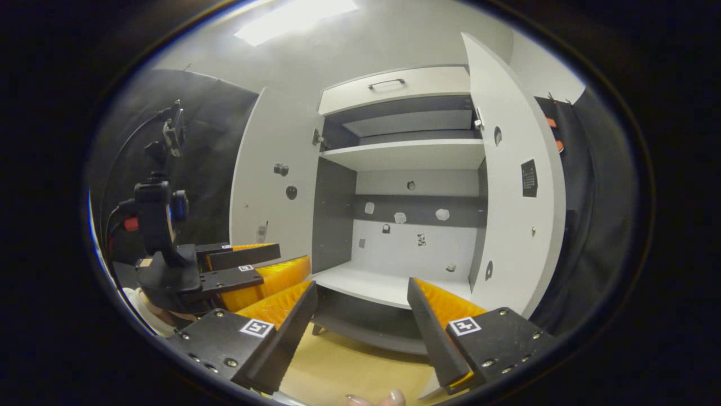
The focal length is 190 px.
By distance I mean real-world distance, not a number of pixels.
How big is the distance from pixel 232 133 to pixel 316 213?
2.208ft

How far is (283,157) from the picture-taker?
39.3 centimetres

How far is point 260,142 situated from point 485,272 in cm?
53.5

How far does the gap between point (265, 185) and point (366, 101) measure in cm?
37.7

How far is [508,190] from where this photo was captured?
177mm

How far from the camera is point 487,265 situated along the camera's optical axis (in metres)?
0.237

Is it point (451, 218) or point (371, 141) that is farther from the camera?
point (371, 141)

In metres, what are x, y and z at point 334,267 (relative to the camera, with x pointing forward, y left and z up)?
(0.656, 0.109, -0.265)

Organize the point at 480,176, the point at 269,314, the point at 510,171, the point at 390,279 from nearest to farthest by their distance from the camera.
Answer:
1. the point at 269,314
2. the point at 510,171
3. the point at 480,176
4. the point at 390,279

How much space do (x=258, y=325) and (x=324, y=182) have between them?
550 mm

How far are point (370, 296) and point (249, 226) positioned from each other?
0.347 m

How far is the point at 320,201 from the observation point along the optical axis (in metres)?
0.568

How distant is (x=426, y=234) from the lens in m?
0.617

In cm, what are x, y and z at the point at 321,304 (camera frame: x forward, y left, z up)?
(56.1, 15.1, -40.4)

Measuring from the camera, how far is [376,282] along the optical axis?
0.532m

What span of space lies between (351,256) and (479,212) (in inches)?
21.90

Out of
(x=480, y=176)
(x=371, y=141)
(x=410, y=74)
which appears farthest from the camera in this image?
(x=371, y=141)

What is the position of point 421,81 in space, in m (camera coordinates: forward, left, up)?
(0.356, -0.161, 0.392)

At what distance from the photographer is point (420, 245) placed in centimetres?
62.6

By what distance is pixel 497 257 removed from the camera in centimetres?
19.4

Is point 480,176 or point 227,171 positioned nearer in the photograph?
point 480,176

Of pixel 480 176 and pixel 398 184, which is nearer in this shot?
pixel 480 176

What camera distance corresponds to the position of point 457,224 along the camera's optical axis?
0.559m
